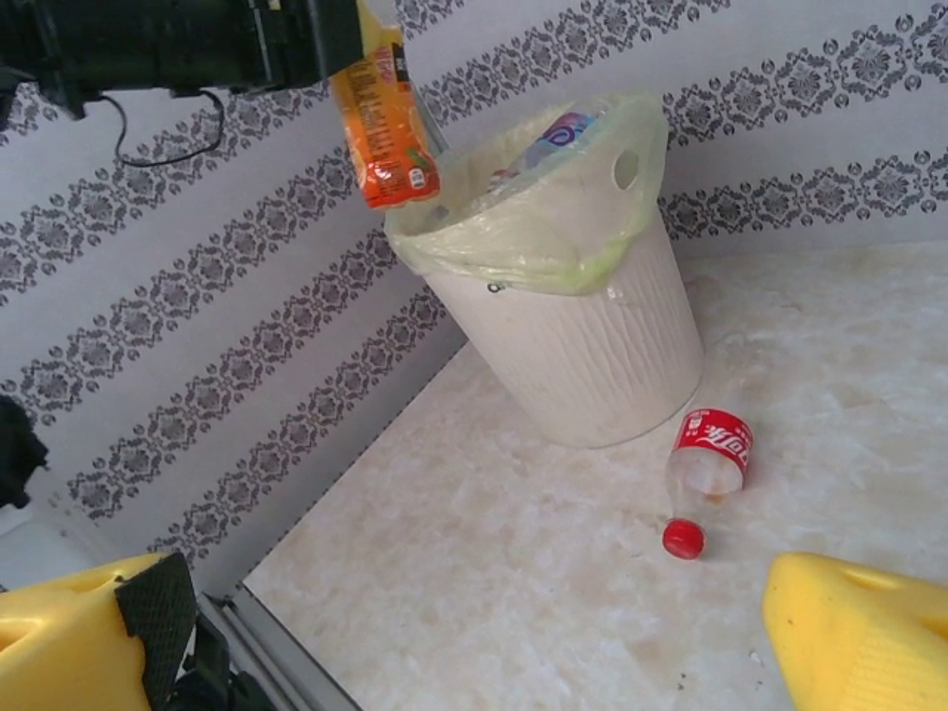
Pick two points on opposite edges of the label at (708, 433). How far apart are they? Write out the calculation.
Physical size ~ 5.8 cm
Opposite edges: (681, 424), (749, 448)
Size in the image = sqrt((749 - 681)**2 + (448 - 424)**2) = 72 px
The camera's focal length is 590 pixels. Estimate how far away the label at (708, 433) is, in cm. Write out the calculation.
Depth = focal length * physical size / size in the image = 590 * 5.8 / 72 = 47.5 cm
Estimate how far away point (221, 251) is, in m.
0.80
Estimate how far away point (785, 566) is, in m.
0.09
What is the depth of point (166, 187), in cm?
75.5
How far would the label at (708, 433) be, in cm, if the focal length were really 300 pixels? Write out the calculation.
Depth = focal length * physical size / size in the image = 300 * 5.8 / 72 = 24.2 cm
